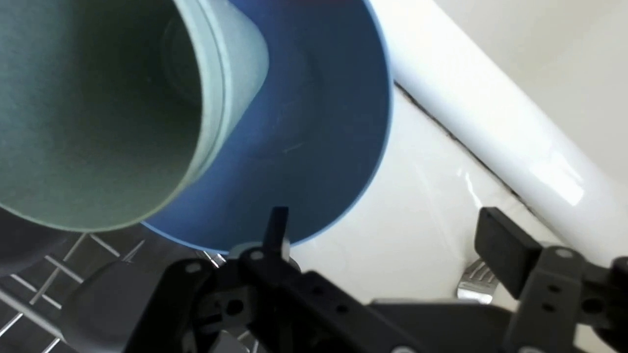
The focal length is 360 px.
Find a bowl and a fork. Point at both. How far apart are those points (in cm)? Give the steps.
Bowl: pixel (324, 147), depth ≈ 22.4 cm
Fork: pixel (478, 279), depth ≈ 26.4 cm
Offset across the image ≈ 14.7 cm
Depth offset = 26.4 - 22.4 = 4.0 cm
Distance = sqrt(offset across the image^2 + depth offset^2) = sqrt(14.7^2 + 4.0^2) = 15.2 cm
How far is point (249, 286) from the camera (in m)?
0.109
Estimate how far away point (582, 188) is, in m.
0.227
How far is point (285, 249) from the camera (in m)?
0.143
